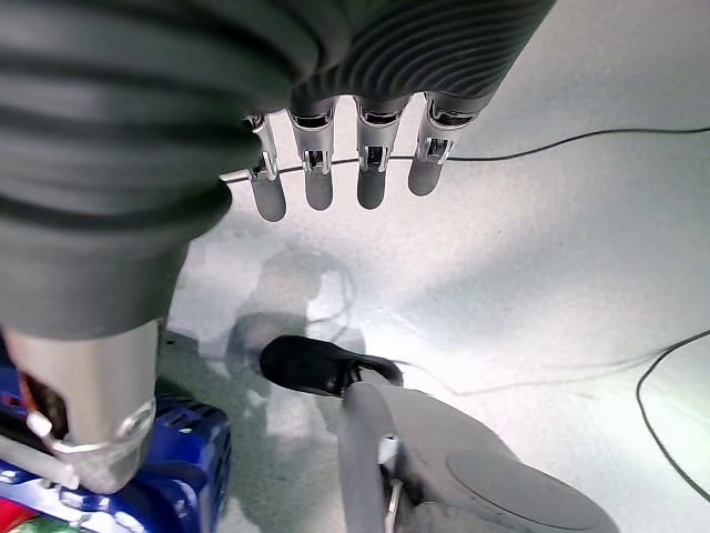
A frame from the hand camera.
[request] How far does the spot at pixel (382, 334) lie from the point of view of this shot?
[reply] 50.4 cm, roughly.
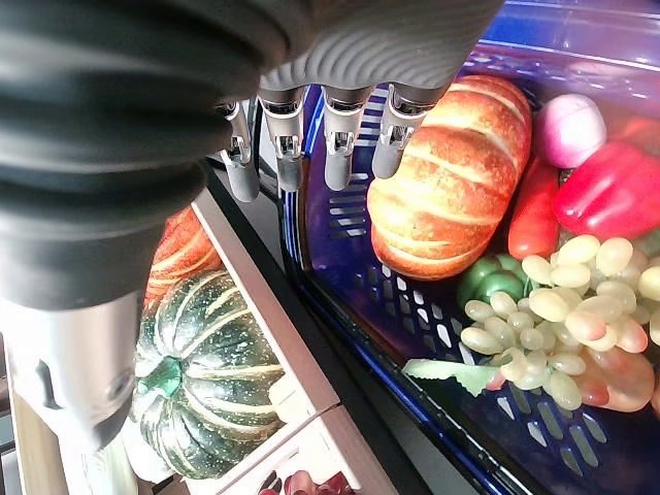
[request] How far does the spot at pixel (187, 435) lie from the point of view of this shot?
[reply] 30.7 cm, roughly.
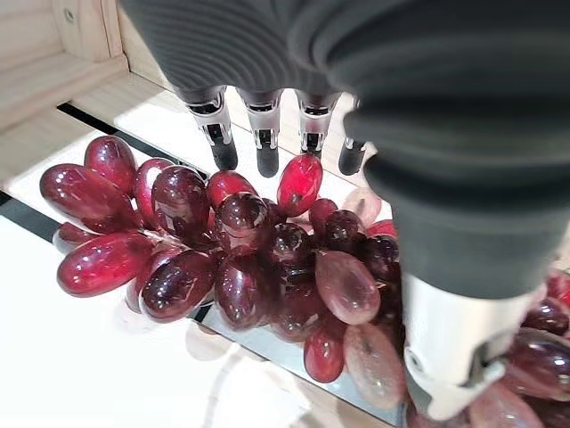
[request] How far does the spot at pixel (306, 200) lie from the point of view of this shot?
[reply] 14.4 cm, roughly.
